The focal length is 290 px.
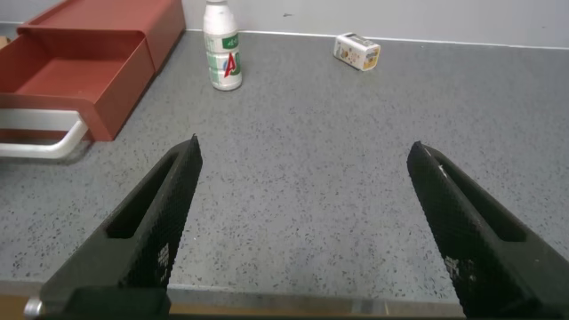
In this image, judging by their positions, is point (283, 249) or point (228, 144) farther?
point (228, 144)

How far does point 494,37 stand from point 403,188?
0.529 metres

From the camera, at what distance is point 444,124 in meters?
0.419

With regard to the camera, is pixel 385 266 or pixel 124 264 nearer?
pixel 124 264

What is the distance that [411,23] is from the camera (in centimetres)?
61.0

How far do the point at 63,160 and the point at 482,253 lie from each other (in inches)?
16.68

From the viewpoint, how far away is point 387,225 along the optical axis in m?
0.297

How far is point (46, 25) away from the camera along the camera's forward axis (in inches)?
18.23

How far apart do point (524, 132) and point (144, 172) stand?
1.713 ft

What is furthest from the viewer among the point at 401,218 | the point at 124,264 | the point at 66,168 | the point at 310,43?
the point at 310,43

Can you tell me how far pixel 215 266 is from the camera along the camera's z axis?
263 mm

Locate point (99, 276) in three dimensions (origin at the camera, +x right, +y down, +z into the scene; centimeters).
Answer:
(-3.9, 2.4, 6.1)

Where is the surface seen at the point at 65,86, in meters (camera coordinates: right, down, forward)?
(-0.349, -0.123, 0.459)

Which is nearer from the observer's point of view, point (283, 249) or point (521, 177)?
point (283, 249)

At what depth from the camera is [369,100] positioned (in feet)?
1.501

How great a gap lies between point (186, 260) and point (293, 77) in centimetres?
35.2

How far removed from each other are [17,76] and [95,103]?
21.4 centimetres

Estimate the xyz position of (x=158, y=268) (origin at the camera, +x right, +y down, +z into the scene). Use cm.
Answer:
(-3.3, 2.8, 7.7)

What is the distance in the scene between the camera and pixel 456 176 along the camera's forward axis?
0.092m

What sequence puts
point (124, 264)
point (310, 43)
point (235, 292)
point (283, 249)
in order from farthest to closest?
point (310, 43) → point (283, 249) → point (235, 292) → point (124, 264)

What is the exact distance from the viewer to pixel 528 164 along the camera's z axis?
14.39 inches

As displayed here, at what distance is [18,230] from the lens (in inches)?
11.13

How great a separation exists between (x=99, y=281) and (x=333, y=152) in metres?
0.331
